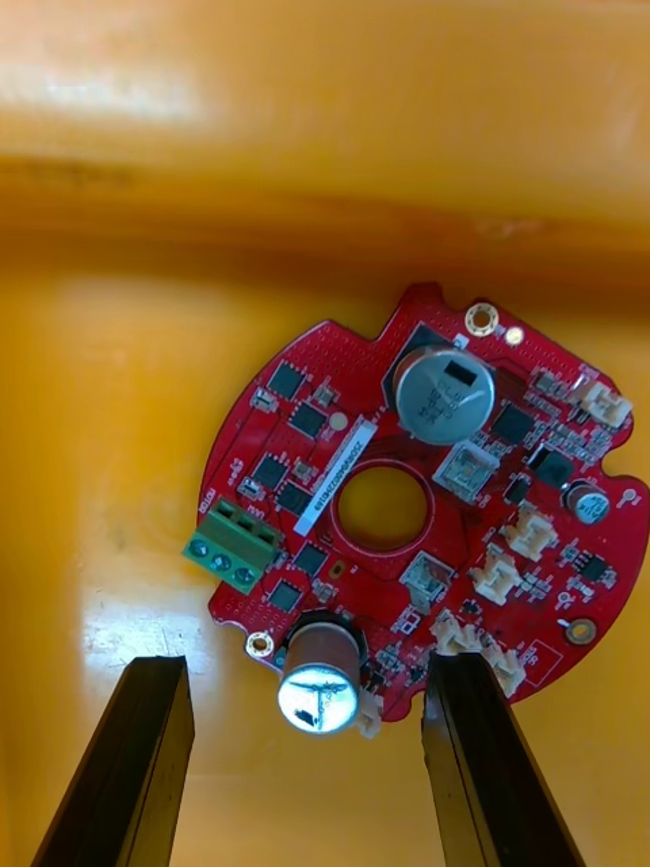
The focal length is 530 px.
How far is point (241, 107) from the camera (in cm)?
9.5
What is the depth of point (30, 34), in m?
0.090
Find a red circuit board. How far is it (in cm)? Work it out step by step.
Position in the image: (355, 377)
Opposite edges: (241, 395), (616, 616)
Size in pixels = √((616 − 241)² + (616 − 395)²) = 435 px
True size ≈ 9.1 cm
Distance from the camera = focal length × true size ÷ size in pixels = 530 × 9.1 ÷ 435 = 11.1 cm
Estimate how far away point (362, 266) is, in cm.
10.3
